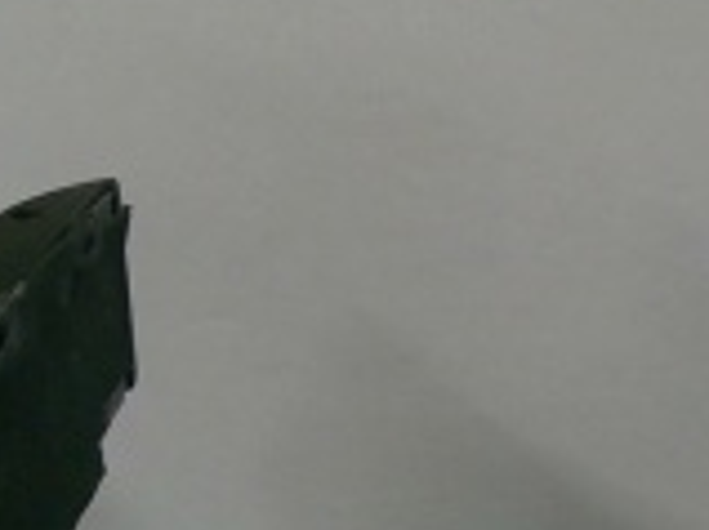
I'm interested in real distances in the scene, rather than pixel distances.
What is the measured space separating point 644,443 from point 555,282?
0.028 m

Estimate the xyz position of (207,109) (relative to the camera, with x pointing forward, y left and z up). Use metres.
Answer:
(0.163, 0.025, 0.027)

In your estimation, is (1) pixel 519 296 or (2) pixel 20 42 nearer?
(1) pixel 519 296

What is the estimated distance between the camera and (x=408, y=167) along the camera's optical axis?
0.524 ft

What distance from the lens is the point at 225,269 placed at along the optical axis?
14.7 cm

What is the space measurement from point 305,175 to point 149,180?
2.5cm

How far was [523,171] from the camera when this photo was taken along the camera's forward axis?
16.1 centimetres

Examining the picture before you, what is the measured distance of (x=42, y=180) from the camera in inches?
6.05

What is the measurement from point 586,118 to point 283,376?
72mm

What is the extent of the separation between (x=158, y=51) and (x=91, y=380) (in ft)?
0.318

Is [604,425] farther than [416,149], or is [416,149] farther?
[416,149]

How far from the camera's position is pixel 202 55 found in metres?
0.170

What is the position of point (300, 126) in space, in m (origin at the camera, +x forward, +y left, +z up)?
(0.163, 0.009, 0.023)

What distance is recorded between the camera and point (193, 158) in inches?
6.20

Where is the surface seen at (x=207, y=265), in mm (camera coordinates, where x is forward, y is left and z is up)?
(147, 22, 0)

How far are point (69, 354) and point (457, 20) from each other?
0.119 metres

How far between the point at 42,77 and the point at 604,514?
11.3 centimetres

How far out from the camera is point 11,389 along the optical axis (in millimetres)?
72

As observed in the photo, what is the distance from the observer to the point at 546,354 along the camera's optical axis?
143mm

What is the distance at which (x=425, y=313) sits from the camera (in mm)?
145

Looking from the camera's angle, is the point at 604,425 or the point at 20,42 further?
the point at 20,42
